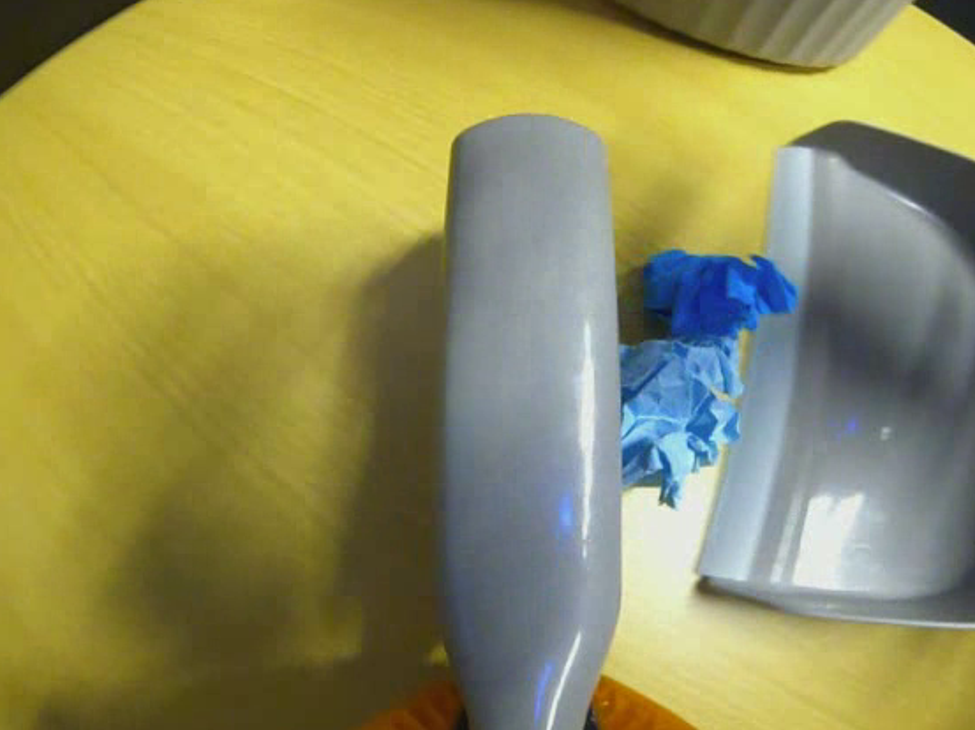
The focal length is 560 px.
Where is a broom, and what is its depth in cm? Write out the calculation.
Location: (531, 432)
Edges: (441, 579), (621, 579)
Span in the image = 621 - 441 = 180 px
True span: about 3.0 cm
Depth = focal length * true span / span in the image = 560 * 3.0 / 180 = 9.3 cm
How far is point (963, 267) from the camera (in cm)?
20.0
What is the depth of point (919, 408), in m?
0.187
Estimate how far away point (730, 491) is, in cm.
17.4
